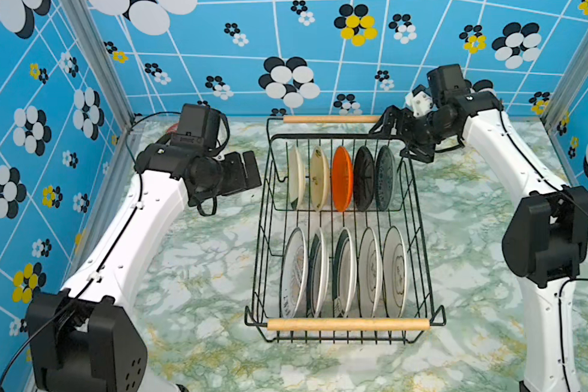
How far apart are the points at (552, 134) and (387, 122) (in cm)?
65.8
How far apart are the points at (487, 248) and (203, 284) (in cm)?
62.2
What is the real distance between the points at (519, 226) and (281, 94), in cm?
75.9
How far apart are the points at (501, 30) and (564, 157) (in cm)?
41.0
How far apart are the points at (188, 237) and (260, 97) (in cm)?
43.3
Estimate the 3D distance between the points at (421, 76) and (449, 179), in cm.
28.2
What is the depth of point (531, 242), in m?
0.580
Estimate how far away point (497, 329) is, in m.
0.864
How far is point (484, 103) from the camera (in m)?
0.724
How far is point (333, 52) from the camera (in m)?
1.104
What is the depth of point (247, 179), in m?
0.764
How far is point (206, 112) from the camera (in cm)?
65.4
